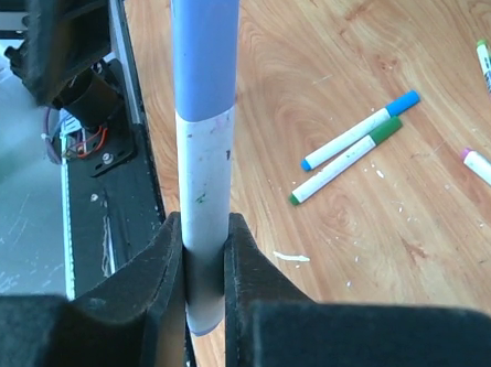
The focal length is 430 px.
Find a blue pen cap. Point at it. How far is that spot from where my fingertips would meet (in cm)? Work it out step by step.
Where the fingertips would meet: at (208, 225), depth ≈ 14.9 cm
Blue pen cap: at (398, 106), depth ≈ 39.1 cm
Forward = object depth − fingertip depth = 39.1 − 14.9 = 24.2 cm
Right of the fingertips ≈ 16.3 cm
Down from the fingertips ≈ -7.7 cm
Distance = √(forward² + right² + down²) = √(24.2² + 16.3² + (-7.7)²) = 30.2 cm
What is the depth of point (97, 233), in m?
0.49
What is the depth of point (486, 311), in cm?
29.2
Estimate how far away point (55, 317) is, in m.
0.04
